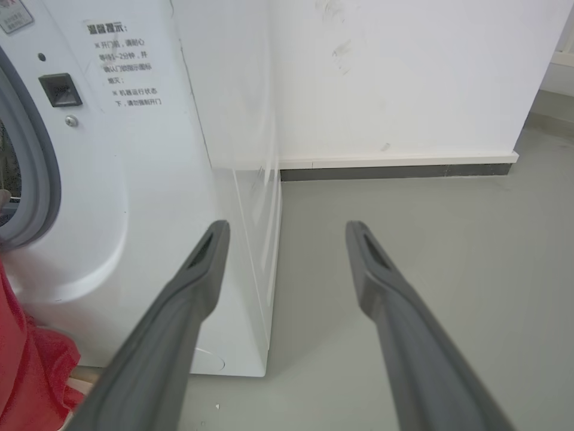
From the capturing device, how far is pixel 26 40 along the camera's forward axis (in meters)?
0.179

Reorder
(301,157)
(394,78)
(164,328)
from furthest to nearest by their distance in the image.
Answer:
(301,157) → (394,78) → (164,328)

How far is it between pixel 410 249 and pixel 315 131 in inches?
15.87

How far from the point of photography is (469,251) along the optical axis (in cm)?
68.3

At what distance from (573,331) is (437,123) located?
543mm

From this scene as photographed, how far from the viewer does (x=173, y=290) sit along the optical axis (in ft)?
0.266

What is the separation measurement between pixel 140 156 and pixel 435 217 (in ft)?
2.456

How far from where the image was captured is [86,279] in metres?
0.338

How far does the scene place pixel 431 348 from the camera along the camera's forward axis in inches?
2.56

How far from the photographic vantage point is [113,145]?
207mm

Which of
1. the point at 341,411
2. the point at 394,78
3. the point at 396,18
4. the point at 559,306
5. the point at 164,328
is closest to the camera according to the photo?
the point at 164,328

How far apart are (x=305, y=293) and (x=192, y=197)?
45.0 centimetres

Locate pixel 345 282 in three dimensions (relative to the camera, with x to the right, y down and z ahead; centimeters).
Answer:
(12.6, 14.5, 64.3)

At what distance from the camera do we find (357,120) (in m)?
0.802

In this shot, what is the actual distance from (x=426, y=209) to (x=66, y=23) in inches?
32.24

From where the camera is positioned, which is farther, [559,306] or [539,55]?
[539,55]

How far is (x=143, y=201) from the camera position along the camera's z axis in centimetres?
23.8

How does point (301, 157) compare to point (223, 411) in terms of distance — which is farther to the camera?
point (301, 157)

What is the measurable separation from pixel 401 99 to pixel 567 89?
3.093 feet

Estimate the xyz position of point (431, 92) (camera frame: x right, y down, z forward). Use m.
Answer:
(0.362, -0.308, 0.735)

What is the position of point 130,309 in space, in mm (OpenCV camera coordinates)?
(-190, 114, 354)

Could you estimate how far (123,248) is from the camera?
27.9 cm

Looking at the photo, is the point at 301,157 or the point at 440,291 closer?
the point at 440,291
